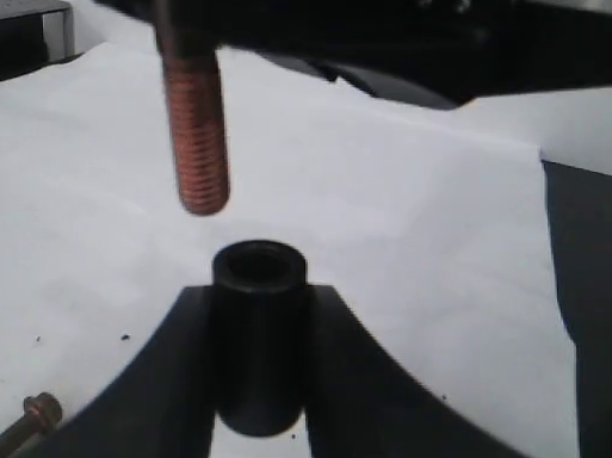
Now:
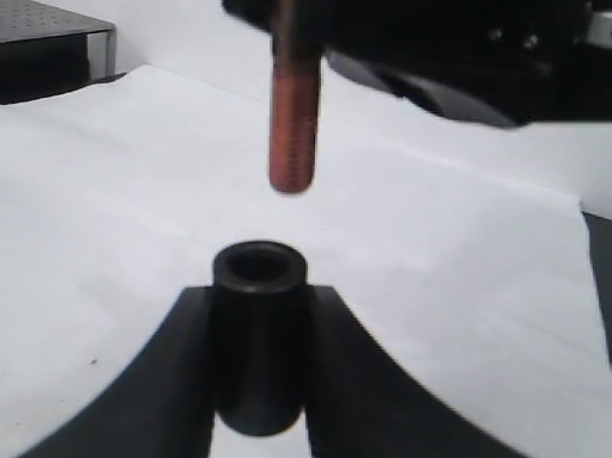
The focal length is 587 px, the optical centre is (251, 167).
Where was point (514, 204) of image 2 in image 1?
[475, 158]
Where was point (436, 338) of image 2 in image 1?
[386, 293]
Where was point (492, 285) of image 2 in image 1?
[446, 239]
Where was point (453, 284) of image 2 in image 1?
[408, 240]
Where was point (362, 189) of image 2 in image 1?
[321, 153]
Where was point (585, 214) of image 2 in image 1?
[544, 162]
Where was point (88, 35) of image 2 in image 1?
[43, 15]
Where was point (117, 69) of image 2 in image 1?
[76, 49]
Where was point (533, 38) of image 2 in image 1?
moved
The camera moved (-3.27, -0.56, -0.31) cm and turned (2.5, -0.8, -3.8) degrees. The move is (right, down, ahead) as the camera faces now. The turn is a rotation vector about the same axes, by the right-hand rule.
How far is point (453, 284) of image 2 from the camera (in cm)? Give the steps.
In image 1: (408, 240)
Lens distortion: small
Without the rotation = (408, 240) rotated by (-2.5, 0.8, 3.8) degrees = (412, 277)
Disparity in x = 412 − 453 = -41 px
Pixels from centre = 412 − 251 = 161 px
Depth = (focal length × move right − pixels from centre × move ahead) ÷ disparity = (587 × (-3.27) − 161 × (-0.31)) ÷ (-41) = (-1919.49 − (-49.91)) ÷ (-41) = -1869.58 ÷ (-41) = 45.6 cm
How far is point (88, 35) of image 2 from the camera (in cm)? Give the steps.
In image 1: (43, 15)
Lens distortion: small
Without the rotation = (43, 15) rotated by (-2.5, 0.8, 3.8) degrees = (64, 30)
Disparity in x = 64 − 88 = -24 px
Pixels from centre = 64 − 251 = -187 px
Depth = (focal length × move right − pixels from centre × move ahead) ÷ disparity = (587 × (-3.27) − (-187) × (-0.31)) ÷ (-24) = (-1919.49 − 57.97) ÷ (-24) = -1977.46 ÷ (-24) = 82.4 cm
